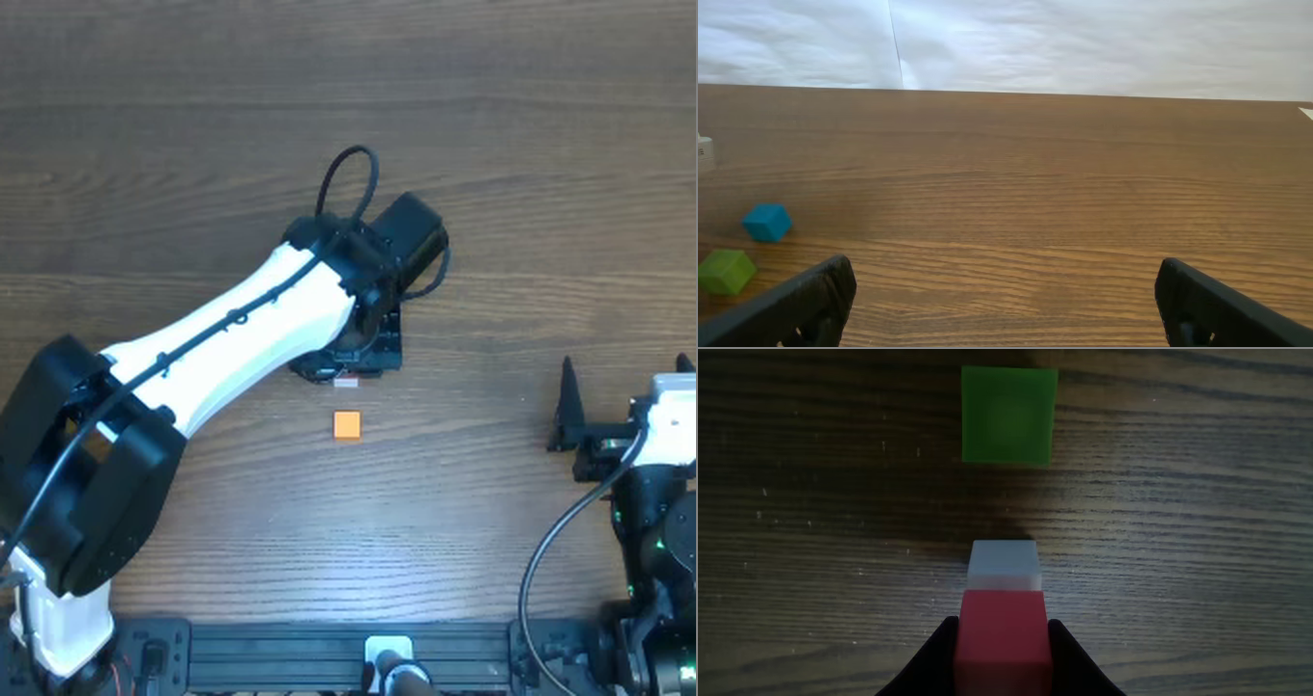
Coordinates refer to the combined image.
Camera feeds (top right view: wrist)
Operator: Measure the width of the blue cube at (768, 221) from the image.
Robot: 4.2 centimeters
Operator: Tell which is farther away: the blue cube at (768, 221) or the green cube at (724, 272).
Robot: the blue cube
